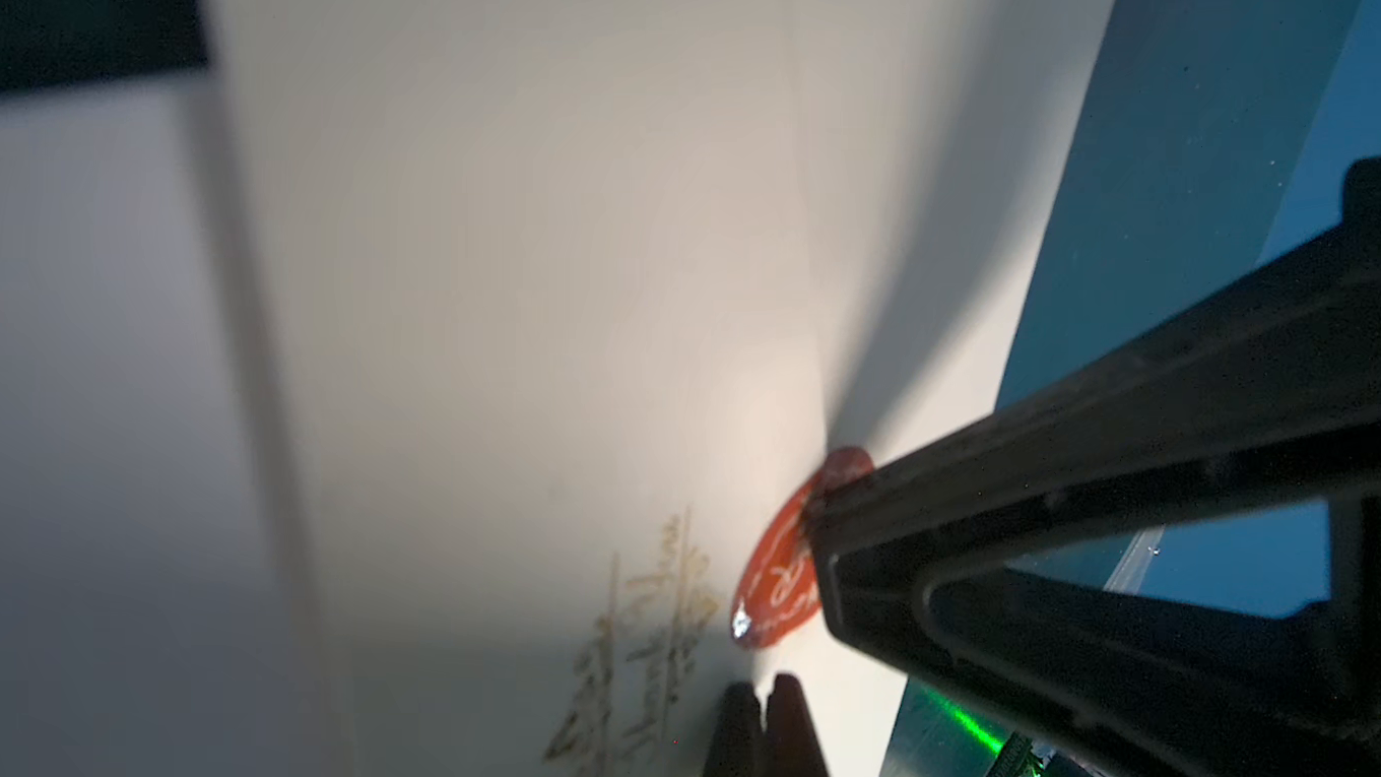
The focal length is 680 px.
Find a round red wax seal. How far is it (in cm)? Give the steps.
Pixel: (789, 570)
Edges: (759, 649), (834, 451)
Size in the image = sqrt((834 - 759)**2 + (649 - 451)**2) = 212 px
Actual size ~ 2.8 cm
Distance = focal length * actual size / size in the image = 680 * 2.8 / 212 = 9.0 cm
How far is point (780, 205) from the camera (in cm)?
6.1
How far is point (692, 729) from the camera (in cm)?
8.9
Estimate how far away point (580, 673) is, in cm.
6.7
